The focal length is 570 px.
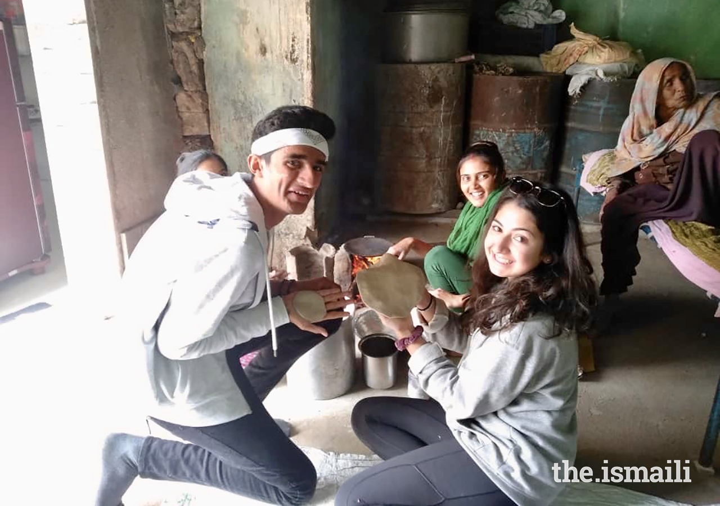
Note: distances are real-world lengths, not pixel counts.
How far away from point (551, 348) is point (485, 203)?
99cm

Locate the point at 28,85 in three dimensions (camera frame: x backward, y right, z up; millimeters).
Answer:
(-4148, -2406, 1221)

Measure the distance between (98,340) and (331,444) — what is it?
146cm

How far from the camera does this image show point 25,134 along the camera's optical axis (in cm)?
367

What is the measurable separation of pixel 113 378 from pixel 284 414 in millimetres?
849

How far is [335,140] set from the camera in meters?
4.23

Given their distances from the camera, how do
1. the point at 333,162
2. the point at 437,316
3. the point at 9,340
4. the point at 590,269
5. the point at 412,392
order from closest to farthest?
the point at 590,269, the point at 437,316, the point at 412,392, the point at 9,340, the point at 333,162

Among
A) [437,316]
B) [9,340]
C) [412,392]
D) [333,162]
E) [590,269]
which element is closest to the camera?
[590,269]

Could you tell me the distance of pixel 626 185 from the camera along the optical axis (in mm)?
3139

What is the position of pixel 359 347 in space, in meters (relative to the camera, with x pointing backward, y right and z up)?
(-2.46, 0.00, -0.41)

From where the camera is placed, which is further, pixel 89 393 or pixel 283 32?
pixel 283 32

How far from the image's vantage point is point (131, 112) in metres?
3.04

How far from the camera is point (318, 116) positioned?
5.53ft

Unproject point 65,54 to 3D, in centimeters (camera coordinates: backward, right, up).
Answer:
(-272, -141, 95)

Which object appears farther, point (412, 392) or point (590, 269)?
point (412, 392)

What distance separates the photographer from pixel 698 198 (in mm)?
2662

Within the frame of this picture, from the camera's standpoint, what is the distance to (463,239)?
2451 mm

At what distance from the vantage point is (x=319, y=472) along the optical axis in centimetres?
197

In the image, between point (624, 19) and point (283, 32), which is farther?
point (624, 19)

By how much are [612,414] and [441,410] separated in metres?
0.96

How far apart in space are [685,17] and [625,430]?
381cm

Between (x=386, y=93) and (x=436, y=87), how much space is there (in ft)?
1.27

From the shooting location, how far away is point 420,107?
14.3 feet
